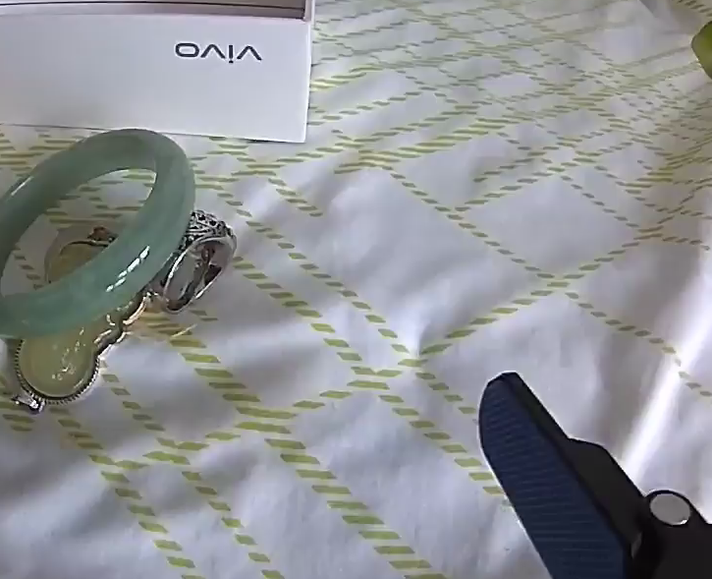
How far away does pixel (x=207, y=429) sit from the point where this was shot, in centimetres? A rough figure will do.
Close to 13 cm.
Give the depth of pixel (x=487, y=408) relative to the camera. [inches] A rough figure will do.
About 5 in.
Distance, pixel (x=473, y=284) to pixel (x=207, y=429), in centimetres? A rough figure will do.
I'd say 8 cm.
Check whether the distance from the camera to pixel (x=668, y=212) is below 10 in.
Yes.
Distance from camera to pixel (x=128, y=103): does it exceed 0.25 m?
No.
